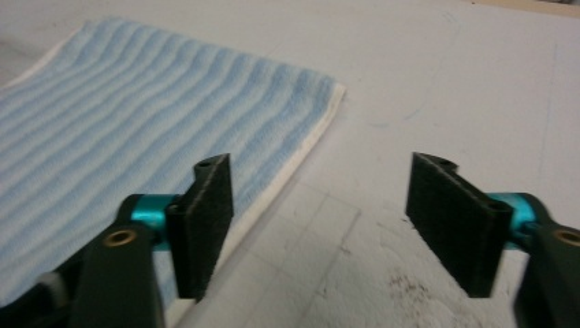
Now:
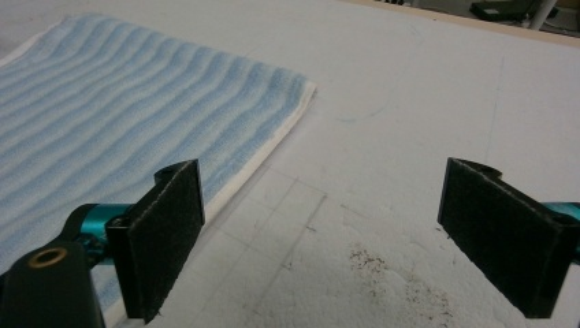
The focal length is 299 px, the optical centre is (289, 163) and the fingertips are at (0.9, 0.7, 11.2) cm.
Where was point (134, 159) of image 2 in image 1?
[159, 175]
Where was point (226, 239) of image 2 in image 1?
[256, 262]
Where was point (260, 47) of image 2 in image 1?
[283, 44]
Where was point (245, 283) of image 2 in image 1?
[278, 312]
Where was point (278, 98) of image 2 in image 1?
[304, 103]
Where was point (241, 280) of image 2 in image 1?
[273, 309]
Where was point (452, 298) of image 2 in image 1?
out of view
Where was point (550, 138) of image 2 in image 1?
out of view
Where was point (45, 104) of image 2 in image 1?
[71, 116]
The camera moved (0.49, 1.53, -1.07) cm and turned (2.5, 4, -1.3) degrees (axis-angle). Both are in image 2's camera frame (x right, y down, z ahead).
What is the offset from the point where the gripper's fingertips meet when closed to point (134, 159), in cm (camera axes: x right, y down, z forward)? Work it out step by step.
Match in image 1: (159, 175)
Lens distortion: small
Corrected for the turn = (159, 175) rotated by (-2.5, -4, 1.3) degrees = (133, 185)
Shift in y = 185 − 159 = 26 px
Pixels from centre = 185 − 163 = 22 px
Depth = (focal length × move down − pixels from centre × move ahead) ÷ shift = (299 × 1.53 − 22 × (-1.07)) ÷ 26 = (457.47 − (-23.54)) ÷ 26 = 481.01 ÷ 26 = 18.5 cm
Right of the camera = (x − centre x) × depth ÷ focal length = (134 − 289) × 18.5 ÷ 299 = -9.6 cm
Down from the camera = (y − centre y) × depth ÷ focal length = (159 − 163) × 18.5 ÷ 299 = -0.2 cm
From the fingertips = (right, down, depth) − fingertips = (-9.6, -0.2, 18.5) − (0.9, 0.7, 11.2) = (-10.5, -0.9, 7.3) cm
Between the fingers? no
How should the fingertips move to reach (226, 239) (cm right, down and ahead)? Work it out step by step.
Match in image 1: (256, 262)
Lens distortion: small
Corrected for the turn = (256, 262) rotated by (-2.5, -4, 1.3) degrees = (232, 277)
Shift in y = 277 − 239 = 38 px
Pixels from centre = 277 − 163 = 114 px
Depth = (focal length × move down − pixels from centre × move ahead) ÷ shift = (299 × 1.53 − 114 × (-1.07)) ÷ 38 = (457.47 − (-121.98)) ÷ 38 = 579.45 ÷ 38 = 15.2 cm
Right of the camera = (x − centre x) × depth ÷ focal length = (226 − 289) × 15.2 ÷ 299 = -3.2 cm
Down from the camera = (y − centre y) × depth ÷ focal length = (239 − 163) × 15.2 ÷ 299 = 3.9 cm
From the fingertips = (right, down, depth) − fingertips = (-3.2, 3.9, 15.2) − (0.9, 0.7, 11.2) = (-4.1, 3.2, 4.0) cm
Between the fingers? no
